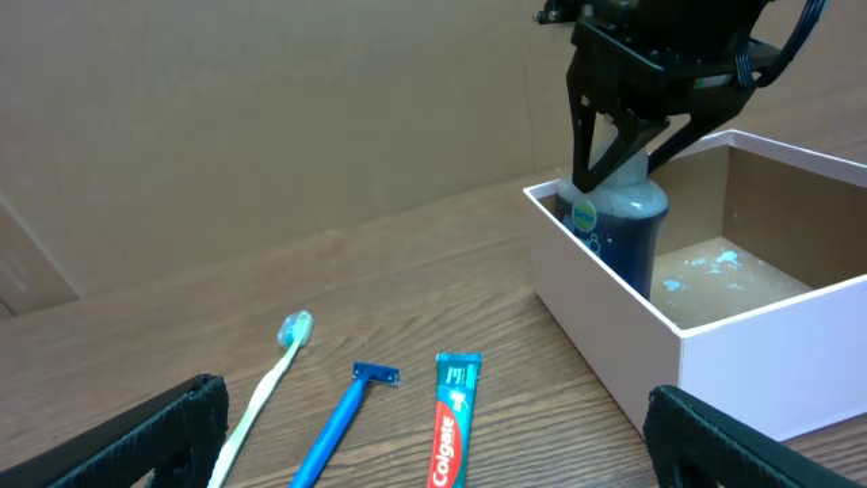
If you read the image row by row starting at the top edge, which of the bottle at x=612, y=217 or the teal toothpaste tube comes up first? Format: JSON
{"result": "the bottle"}
If the bottle at x=612, y=217 and the teal toothpaste tube traded places, would the bottle at x=612, y=217 end up to the left or right of the teal toothpaste tube? Format: JSON
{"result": "left"}
The arm must reach the bottle at x=612, y=217, starting from the teal toothpaste tube; which direction across the image is that, right or left? Format: JSON
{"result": "right"}
